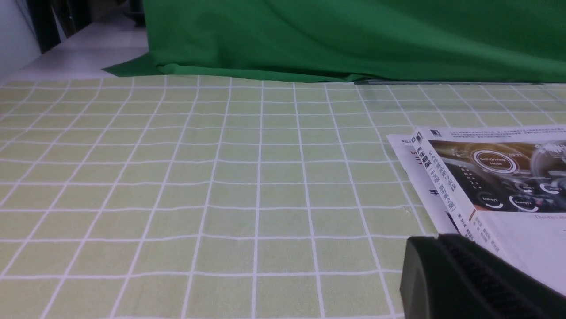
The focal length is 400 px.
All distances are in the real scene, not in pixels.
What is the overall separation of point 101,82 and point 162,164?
12.54 inches

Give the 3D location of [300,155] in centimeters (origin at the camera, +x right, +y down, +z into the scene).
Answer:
(2.0, -1.1, 49.8)

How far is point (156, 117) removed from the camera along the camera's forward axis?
590 mm

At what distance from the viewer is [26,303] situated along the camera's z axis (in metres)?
0.313

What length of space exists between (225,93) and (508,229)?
468mm

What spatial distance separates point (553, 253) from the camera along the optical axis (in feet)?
1.064

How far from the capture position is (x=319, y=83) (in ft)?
2.296

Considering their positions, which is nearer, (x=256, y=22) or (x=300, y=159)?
(x=300, y=159)

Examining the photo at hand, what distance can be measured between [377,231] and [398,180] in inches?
3.68

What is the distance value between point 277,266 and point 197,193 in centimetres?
13.7

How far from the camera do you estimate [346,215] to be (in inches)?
15.76

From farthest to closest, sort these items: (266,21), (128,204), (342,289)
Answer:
(266,21)
(128,204)
(342,289)

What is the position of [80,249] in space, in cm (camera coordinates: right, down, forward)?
(-18.4, 7.6, 36.2)

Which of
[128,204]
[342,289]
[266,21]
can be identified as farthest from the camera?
[266,21]

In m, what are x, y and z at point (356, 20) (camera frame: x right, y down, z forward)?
(0.115, -0.231, 0.643)

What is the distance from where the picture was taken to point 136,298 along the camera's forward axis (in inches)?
12.46

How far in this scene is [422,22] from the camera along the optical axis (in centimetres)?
65.1

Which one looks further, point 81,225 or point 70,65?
point 70,65

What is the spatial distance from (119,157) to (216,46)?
28.7 cm

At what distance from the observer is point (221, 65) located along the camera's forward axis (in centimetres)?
71.5

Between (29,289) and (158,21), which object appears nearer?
(29,289)

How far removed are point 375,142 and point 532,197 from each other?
0.194 m

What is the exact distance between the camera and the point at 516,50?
0.670 meters
